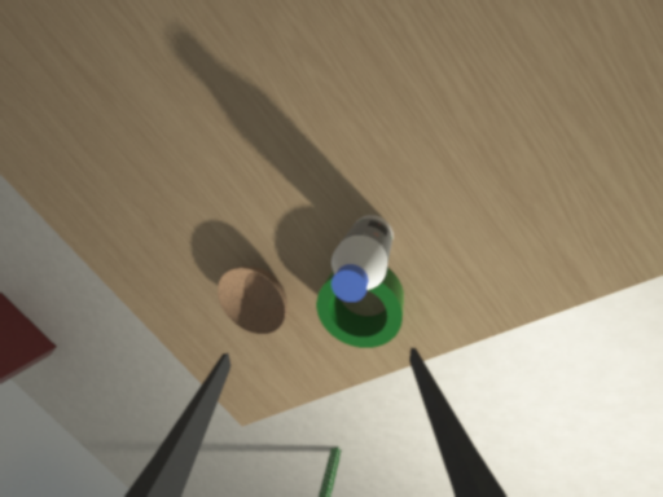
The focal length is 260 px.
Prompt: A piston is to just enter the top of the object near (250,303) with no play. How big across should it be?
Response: 0.115m

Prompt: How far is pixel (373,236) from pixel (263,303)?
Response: 0.256m

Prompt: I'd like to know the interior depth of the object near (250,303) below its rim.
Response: 0.038m

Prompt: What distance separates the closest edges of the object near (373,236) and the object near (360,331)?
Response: 0.007m

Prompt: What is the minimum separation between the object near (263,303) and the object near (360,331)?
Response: 0.052m

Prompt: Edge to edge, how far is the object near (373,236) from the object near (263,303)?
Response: 0.119m

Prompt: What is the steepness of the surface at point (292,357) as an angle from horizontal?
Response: 0 degrees

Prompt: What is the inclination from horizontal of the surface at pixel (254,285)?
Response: 0 degrees

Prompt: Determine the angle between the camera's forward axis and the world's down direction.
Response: 27 degrees

